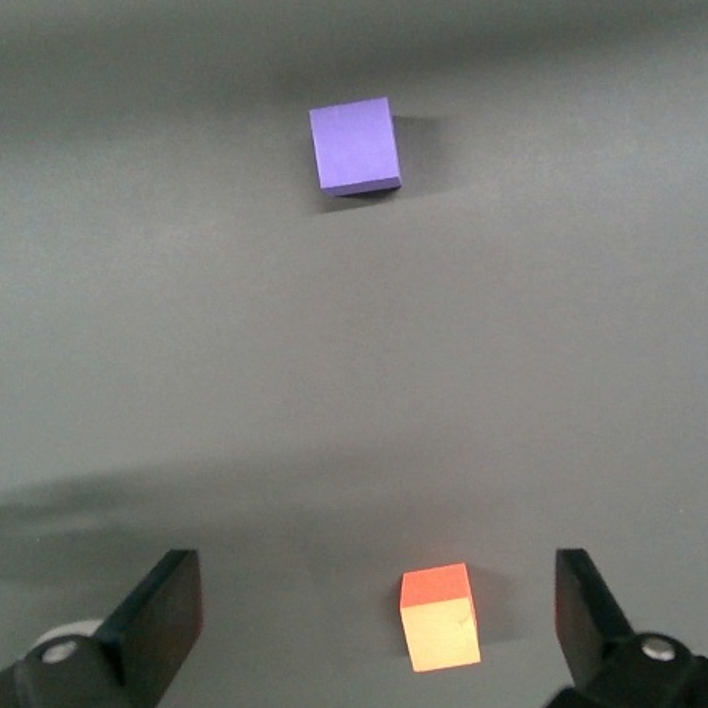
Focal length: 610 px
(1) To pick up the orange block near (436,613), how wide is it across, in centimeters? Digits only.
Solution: 6.5
